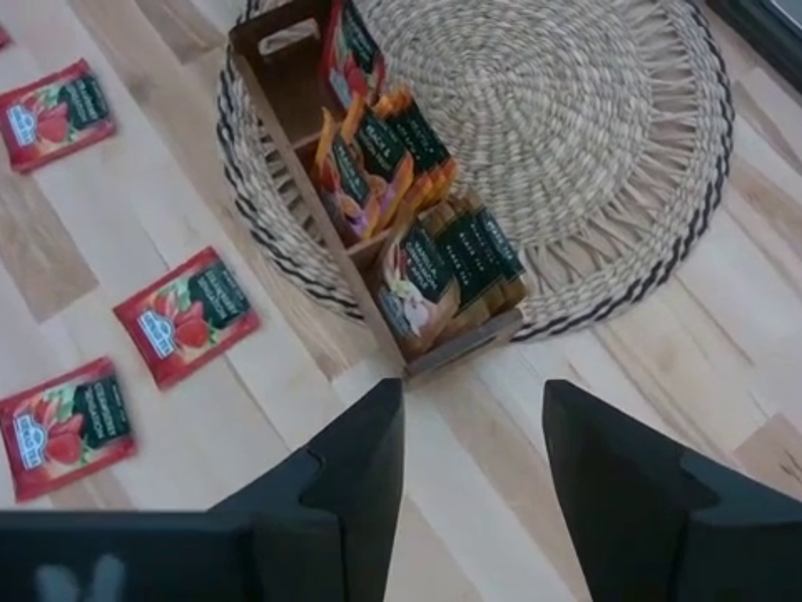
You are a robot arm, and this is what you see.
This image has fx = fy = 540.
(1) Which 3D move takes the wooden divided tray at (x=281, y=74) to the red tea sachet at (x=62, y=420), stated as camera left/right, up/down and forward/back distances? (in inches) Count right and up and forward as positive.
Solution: [-5, -9, -1]
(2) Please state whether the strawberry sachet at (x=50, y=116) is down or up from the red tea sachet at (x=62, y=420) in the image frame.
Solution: up
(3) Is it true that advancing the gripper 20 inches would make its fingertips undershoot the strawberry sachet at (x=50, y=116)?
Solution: no
